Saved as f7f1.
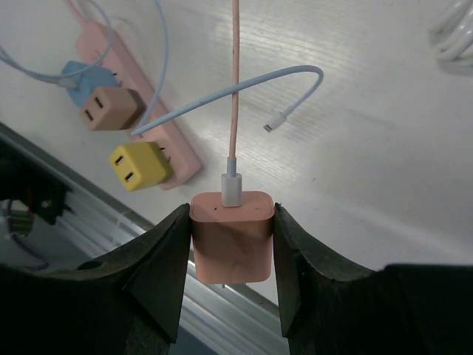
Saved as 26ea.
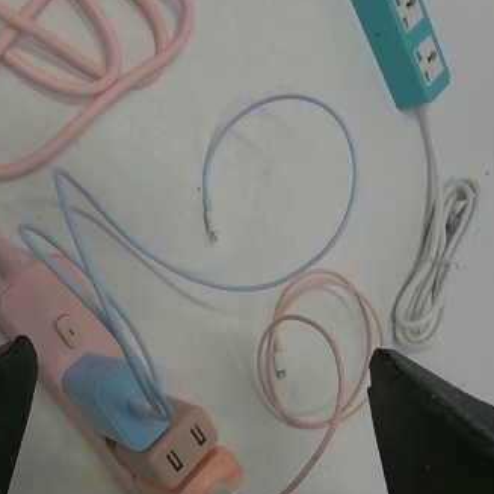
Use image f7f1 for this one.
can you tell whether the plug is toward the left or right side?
left

